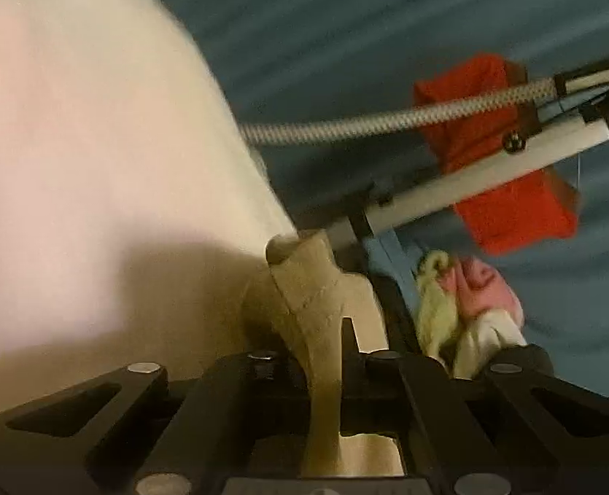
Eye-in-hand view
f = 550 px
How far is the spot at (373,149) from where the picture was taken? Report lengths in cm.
120.6 cm

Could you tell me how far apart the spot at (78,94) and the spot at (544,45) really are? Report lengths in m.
1.172 m

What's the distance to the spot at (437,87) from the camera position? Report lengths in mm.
954 mm

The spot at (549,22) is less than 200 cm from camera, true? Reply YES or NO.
YES

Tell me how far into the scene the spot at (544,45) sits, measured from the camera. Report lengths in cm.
108.5 cm

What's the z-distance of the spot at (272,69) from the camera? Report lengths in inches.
50.1 in

